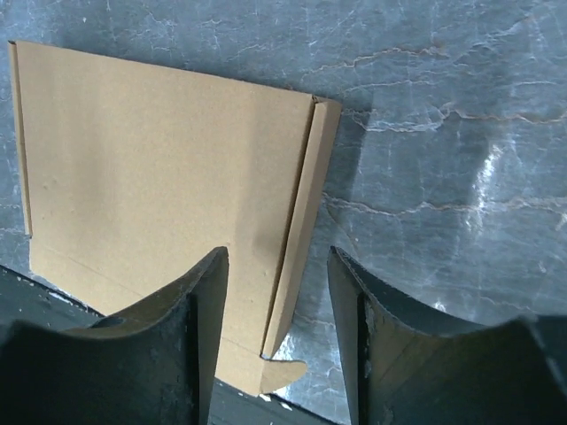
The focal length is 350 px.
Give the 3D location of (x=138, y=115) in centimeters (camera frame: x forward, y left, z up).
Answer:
(17.8, 7.4, 5.0)

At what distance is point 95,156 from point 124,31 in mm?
79

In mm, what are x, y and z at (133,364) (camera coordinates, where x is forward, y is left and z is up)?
(54, 23, -24)

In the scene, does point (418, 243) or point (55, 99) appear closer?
point (418, 243)

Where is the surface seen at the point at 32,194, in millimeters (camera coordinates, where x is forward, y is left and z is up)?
(235, 171, 13)

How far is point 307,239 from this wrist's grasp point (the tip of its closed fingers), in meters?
0.034

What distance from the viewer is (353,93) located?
0.529 ft

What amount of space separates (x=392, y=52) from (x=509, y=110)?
0.176ft

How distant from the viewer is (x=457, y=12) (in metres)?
0.138

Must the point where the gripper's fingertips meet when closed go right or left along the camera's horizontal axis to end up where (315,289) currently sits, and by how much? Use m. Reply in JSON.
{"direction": "right", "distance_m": 0.021}

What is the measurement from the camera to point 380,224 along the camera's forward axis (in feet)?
0.560

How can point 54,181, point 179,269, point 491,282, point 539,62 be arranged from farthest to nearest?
point 54,181
point 179,269
point 491,282
point 539,62

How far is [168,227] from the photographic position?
0.187 metres

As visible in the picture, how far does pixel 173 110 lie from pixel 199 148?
0.076 ft

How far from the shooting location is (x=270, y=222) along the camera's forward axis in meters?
0.159

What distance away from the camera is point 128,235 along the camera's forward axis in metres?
0.202

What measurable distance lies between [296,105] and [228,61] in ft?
0.218

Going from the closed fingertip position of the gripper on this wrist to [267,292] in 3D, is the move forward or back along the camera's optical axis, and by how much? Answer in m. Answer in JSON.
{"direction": "forward", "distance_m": 0.020}

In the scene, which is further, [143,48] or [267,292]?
[143,48]

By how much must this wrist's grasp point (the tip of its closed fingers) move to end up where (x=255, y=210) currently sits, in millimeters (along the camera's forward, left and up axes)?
(12, 10, 19)

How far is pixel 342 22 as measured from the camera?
6.15 inches

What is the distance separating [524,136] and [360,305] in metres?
0.106

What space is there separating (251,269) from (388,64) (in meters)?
0.114

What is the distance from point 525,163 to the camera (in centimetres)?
14.0

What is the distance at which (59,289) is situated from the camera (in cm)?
30.2

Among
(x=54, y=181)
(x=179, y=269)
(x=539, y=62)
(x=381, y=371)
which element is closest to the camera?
(x=381, y=371)
